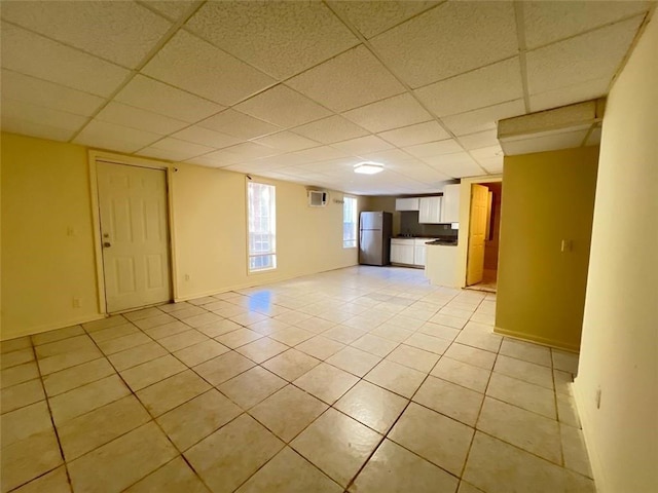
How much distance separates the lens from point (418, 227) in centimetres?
838

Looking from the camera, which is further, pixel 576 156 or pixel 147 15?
pixel 576 156

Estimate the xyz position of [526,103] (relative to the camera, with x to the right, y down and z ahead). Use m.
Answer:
(1.51, -1.10, 2.01)

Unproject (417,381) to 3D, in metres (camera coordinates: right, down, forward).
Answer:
(0.74, 1.12, 2.19)

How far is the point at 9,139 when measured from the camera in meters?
2.79

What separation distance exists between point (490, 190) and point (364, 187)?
11.3ft

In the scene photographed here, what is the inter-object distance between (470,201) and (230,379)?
5.06 meters

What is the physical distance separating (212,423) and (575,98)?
3405 millimetres

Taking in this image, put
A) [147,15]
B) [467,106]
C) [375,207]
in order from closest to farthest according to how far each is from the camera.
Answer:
[147,15] < [467,106] < [375,207]

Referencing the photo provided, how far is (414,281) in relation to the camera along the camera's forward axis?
5949mm

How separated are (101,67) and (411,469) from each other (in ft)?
9.52

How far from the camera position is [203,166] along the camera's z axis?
4469mm

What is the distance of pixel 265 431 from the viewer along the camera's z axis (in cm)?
165

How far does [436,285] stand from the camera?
561cm

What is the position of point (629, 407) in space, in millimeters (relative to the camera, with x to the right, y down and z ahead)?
(1224, 655, 1069)

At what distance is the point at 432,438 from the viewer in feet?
5.28

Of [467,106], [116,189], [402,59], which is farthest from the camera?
[116,189]

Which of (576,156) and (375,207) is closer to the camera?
(576,156)

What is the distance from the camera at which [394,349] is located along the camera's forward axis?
2.73m

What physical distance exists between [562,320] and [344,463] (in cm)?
274

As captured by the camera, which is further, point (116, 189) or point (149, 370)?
point (116, 189)

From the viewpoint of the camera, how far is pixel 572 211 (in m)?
2.63

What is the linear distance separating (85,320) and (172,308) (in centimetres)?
96
